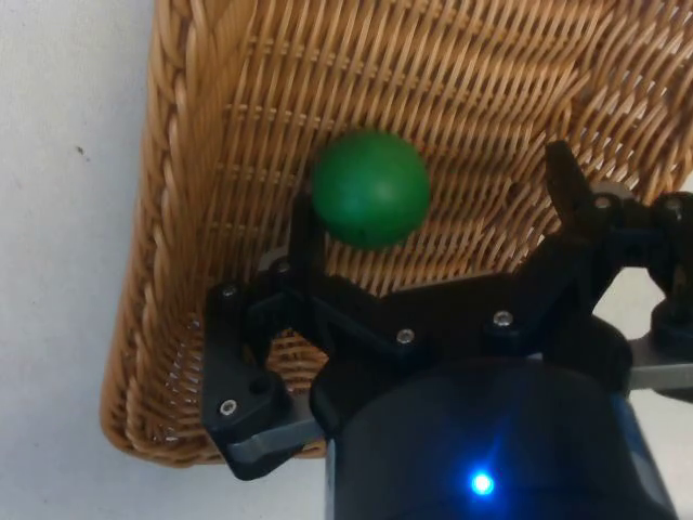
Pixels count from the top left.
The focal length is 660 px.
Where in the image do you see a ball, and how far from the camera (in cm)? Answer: 370,191, 23 cm
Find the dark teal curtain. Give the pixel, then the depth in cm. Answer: No dark teal curtain visible.
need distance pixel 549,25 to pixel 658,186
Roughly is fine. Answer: Roughly 7 cm.
